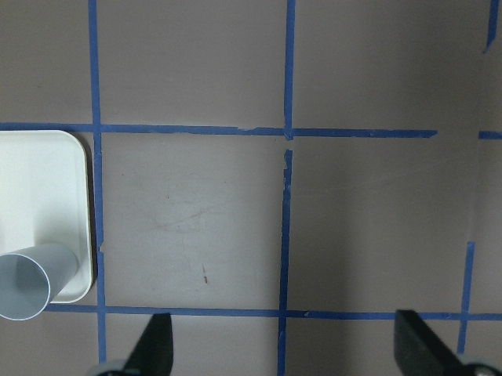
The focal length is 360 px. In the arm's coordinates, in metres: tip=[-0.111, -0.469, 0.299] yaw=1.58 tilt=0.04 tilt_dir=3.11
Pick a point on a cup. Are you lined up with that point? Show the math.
Cup: at (27, 287)
Where the gripper would land: (264, 215)
Gap right in the image ≈ -0.296 m
Gap up in the image ≈ -0.079 m
Image right, in the arm's axes = (cos(yaw), sin(yaw)) = (cos(1.58), sin(1.58)) = (-0.009, 1.000)
Image up, in the arm's axes = (-sin(yaw), cos(yaw)) = (-1.000, -0.009)
Move = gap right × image right + gap up × image up = -0.296 × (-0.009, 1.000) + (-0.079) × (-1.000, -0.009) = (0.082, -0.295) m
Target = tip + move = (-0.111, -0.469) + (0.082, -0.295) = (-0.029, -0.764) m
Length of the move = √(0.082² + (-0.295)²) = 0.306 m
Lined up (within 0.02 m)? 0.306 ≥ 0.02, so no
